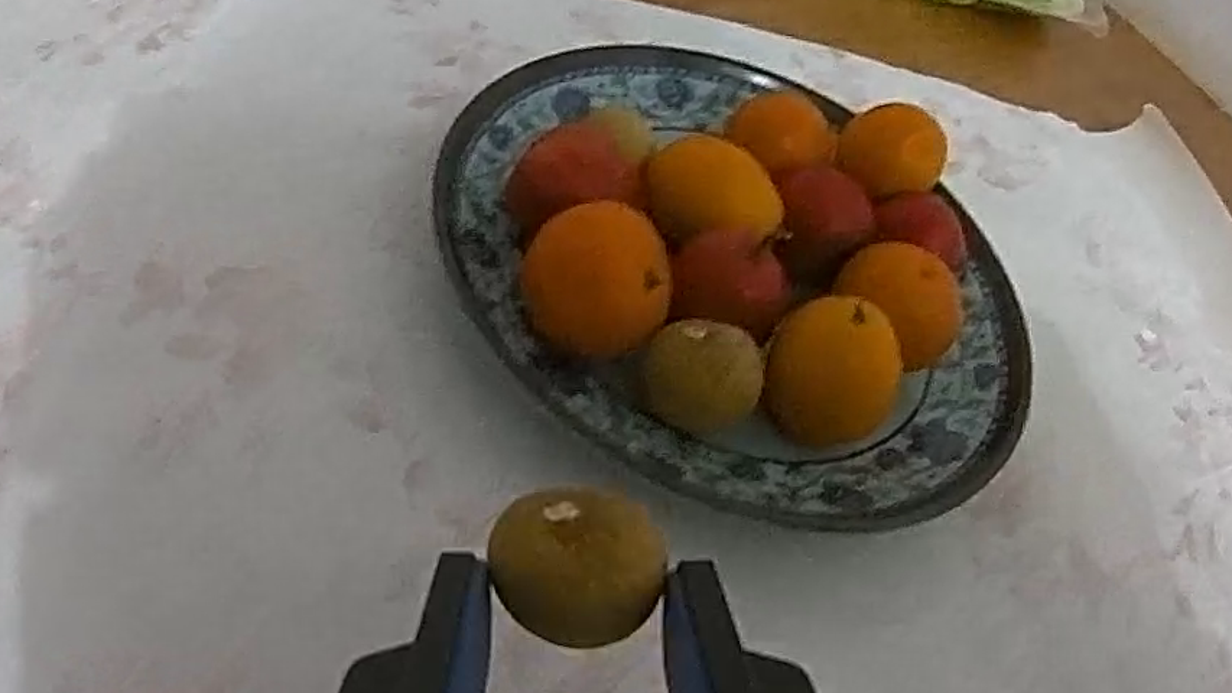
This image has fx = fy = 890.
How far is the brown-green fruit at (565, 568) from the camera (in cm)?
12.0
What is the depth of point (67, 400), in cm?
17.4
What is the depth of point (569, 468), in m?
0.20
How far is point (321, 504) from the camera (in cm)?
17.7
